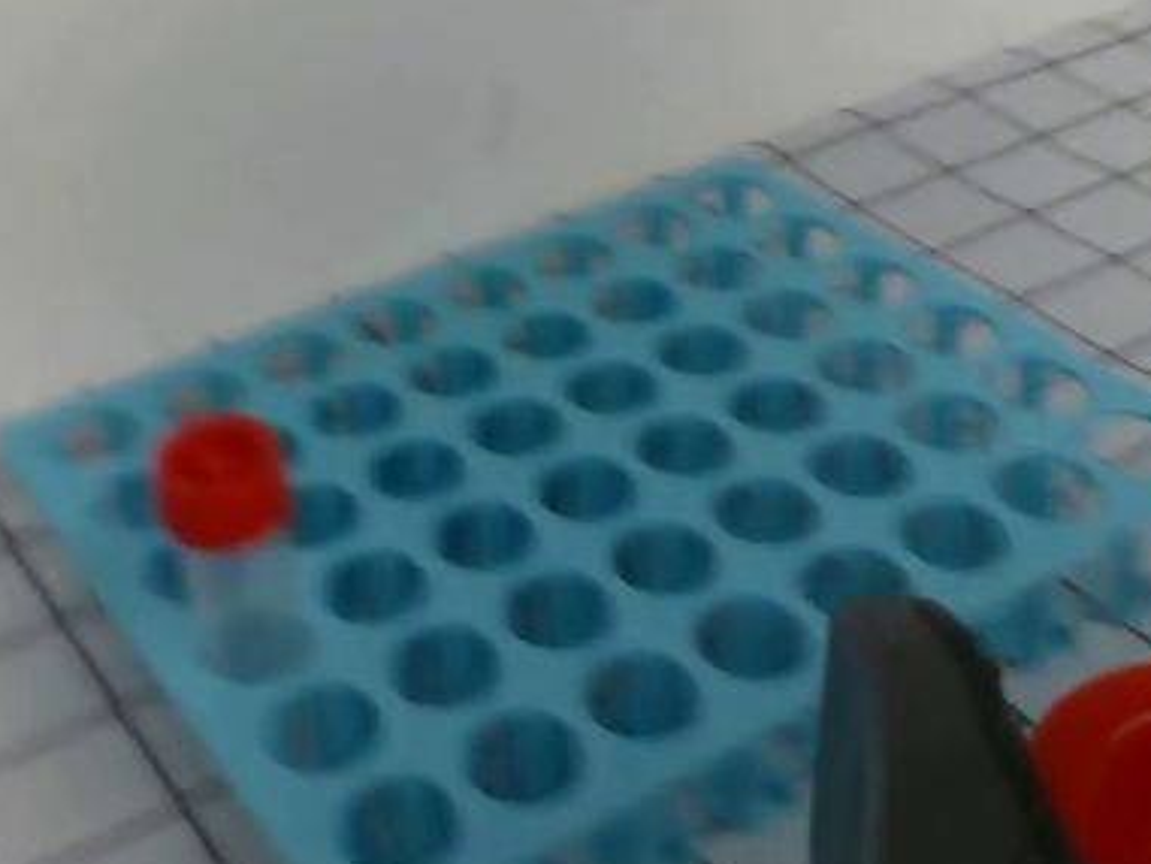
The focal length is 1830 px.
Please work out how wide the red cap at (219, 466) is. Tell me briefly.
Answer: Close to 29 millimeters.
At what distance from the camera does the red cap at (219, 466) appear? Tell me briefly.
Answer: Depth: 428 millimeters.
